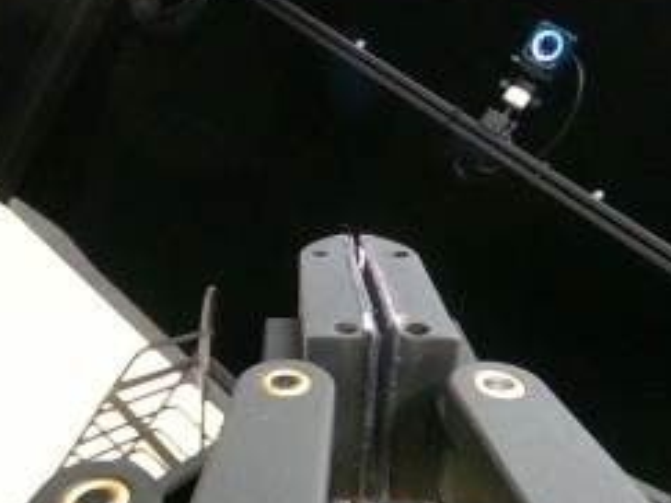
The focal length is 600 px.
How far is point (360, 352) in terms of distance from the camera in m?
0.08

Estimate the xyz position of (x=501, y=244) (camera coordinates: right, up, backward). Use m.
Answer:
(0.333, 0.014, -1.232)

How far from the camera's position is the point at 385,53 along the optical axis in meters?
1.29

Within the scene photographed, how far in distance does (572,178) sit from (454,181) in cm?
22.6

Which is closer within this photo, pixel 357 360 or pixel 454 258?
pixel 357 360

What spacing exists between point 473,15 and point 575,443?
1.29 meters

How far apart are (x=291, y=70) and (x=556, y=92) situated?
0.58 m

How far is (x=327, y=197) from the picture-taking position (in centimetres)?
136.5

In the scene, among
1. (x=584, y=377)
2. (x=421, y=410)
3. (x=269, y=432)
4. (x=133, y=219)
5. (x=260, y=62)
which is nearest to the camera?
(x=269, y=432)

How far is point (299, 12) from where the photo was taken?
50.46 inches

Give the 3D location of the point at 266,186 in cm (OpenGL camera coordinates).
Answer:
(-16.5, 15.4, -142.0)

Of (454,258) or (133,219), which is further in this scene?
(133,219)

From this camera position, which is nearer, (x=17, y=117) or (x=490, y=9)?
(x=490, y=9)

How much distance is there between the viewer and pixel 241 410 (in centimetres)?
6.6

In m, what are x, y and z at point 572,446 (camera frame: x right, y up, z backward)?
(0.024, -0.020, -0.062)

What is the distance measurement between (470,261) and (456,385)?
121.4 cm

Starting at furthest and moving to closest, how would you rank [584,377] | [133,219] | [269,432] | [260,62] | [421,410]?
[133,219]
[260,62]
[584,377]
[421,410]
[269,432]

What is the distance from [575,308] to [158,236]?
39.32 inches

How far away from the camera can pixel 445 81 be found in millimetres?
1246

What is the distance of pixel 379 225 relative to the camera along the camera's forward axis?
132.4 cm

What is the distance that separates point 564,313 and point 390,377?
1204 mm

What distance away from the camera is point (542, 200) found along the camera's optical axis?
1.20 metres

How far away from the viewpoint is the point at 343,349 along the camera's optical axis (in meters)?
0.08
